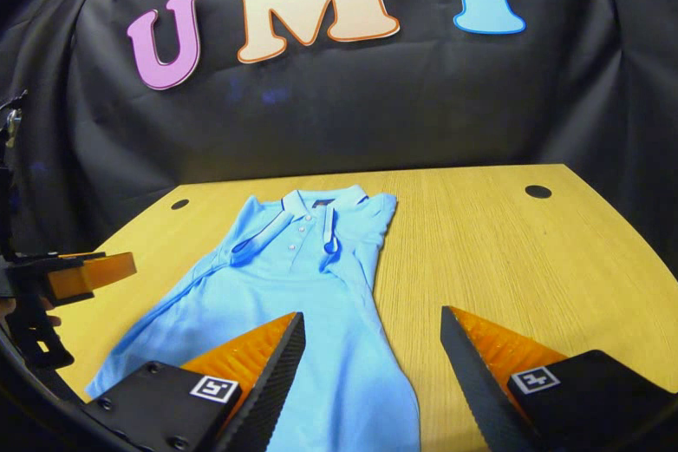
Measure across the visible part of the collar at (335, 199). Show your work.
Physical size ≈ 17.1 cm
Opposite edges: (282, 204), (367, 197)
Size in the image = √((367 - 282)² + (204 - 197)²) = 85 px
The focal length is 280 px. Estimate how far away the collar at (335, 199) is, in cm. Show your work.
Depth = focal length · physical size / size in the image = 280 · 17.1 / 85 = 56.3 cm
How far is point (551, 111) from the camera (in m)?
0.559
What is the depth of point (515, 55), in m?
0.487
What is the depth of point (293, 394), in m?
0.192
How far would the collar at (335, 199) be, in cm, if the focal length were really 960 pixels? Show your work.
Depth = focal length · physical size / size in the image = 960 · 17.1 / 85 = 193.1 cm
